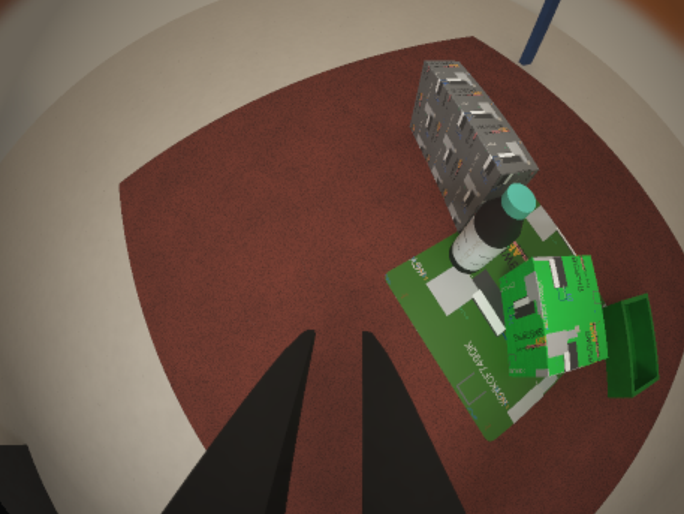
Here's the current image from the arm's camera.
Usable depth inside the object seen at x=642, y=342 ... 1.7 inches
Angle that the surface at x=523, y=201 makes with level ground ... 1 degree
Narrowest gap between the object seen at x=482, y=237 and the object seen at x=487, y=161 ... 0.3 inches
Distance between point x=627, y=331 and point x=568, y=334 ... 6.3 inches
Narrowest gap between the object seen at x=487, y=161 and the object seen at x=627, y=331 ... 8.9 inches
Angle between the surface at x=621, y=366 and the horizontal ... 89 degrees
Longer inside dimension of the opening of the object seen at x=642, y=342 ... 5.1 inches
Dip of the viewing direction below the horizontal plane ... 69 degrees
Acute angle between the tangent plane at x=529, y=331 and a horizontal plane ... 90 degrees
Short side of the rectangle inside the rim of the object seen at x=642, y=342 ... 2.8 inches
